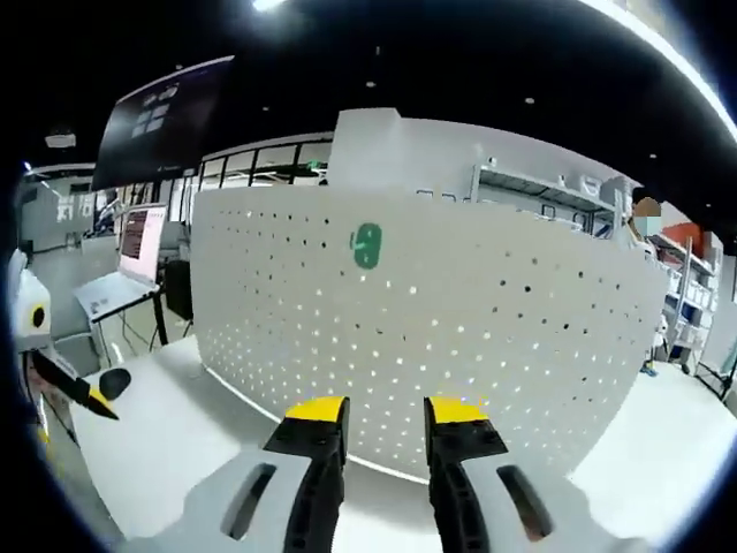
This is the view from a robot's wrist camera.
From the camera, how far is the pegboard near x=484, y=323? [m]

0.208 meters

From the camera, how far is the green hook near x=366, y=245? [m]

0.233 meters

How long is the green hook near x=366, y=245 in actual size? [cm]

4.5 centimeters

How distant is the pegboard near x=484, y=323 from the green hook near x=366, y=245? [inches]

5.2 inches

